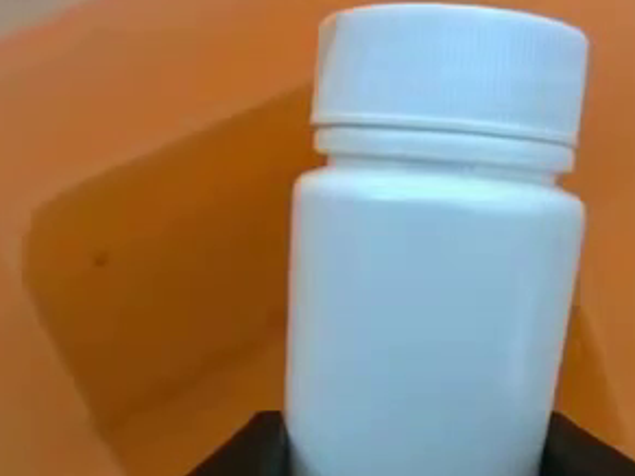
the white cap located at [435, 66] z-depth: 0.085 metres
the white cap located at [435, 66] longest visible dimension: 0.034 metres
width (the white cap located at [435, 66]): 0.014 metres
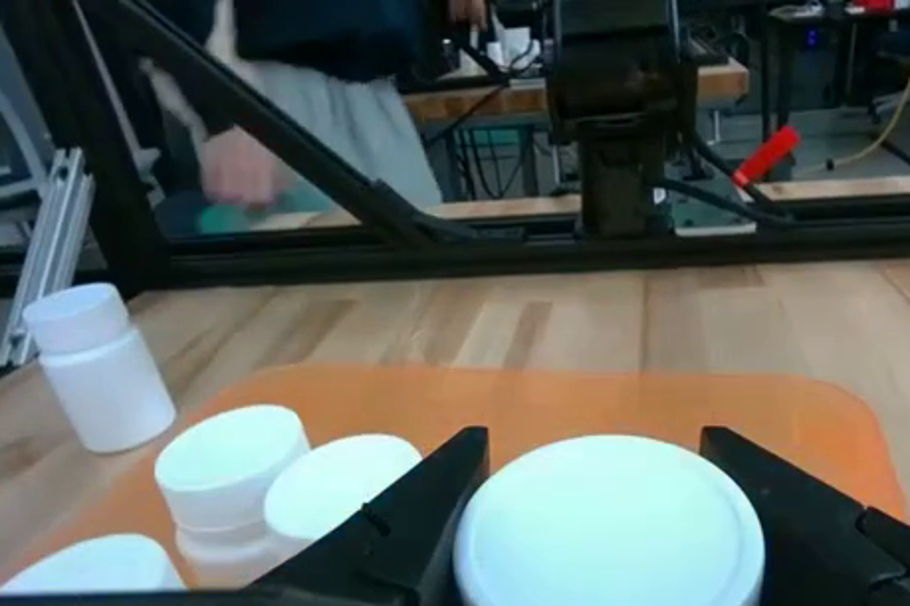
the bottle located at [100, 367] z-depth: 0.277 metres
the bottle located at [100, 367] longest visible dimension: 0.075 metres
